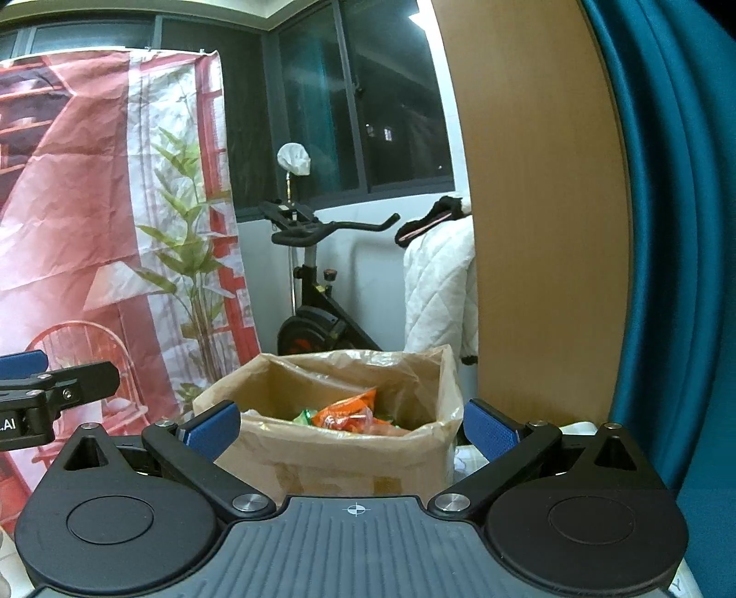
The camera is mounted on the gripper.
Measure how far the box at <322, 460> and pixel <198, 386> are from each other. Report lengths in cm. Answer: 98.2 centimeters
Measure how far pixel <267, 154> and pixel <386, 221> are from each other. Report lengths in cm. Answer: 95.8 centimeters
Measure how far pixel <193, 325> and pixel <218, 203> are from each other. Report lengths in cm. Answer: 44.9 centimeters
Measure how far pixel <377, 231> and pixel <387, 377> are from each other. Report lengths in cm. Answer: 104.9 centimeters
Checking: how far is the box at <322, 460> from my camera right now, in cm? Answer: The depth is 32.7 centimeters.
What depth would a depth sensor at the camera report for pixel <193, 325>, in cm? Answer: 111.3 centimeters, roughly.
